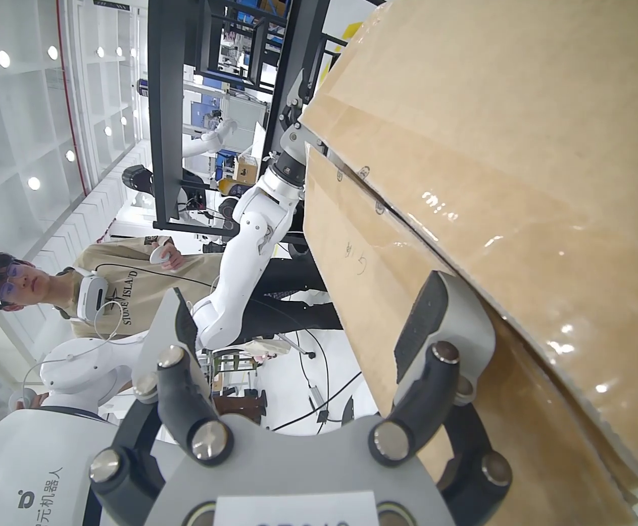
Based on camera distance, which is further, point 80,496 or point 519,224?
point 80,496

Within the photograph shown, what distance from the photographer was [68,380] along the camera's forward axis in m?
0.365

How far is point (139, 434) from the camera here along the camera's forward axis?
64mm

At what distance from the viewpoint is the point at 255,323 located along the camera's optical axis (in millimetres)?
794

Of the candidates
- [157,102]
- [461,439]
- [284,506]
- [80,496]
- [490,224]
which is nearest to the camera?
[284,506]

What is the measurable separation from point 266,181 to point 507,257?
1.313 ft

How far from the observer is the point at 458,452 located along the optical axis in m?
0.070

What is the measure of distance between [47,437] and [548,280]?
0.535m

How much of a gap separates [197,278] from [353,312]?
0.729m

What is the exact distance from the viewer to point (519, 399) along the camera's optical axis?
0.255ft

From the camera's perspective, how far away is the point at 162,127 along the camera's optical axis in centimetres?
58.8

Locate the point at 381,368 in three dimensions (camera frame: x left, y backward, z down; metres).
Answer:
(-0.041, -0.165, 0.073)

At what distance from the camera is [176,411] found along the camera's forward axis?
0.061 metres

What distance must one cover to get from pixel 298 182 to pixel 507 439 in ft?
1.333

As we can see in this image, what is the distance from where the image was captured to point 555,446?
6.8cm

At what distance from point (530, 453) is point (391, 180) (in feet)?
0.433

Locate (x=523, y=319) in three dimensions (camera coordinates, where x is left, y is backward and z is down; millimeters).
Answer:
(-65, -76, 18)

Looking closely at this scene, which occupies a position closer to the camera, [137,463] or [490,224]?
[137,463]

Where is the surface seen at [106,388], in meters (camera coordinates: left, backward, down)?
(0.383, -0.407, 0.229)

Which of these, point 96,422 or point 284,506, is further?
point 96,422

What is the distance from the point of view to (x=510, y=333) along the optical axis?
8.3 cm

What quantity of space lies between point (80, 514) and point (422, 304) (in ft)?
1.383

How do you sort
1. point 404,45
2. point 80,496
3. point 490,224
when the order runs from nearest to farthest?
point 490,224 → point 404,45 → point 80,496
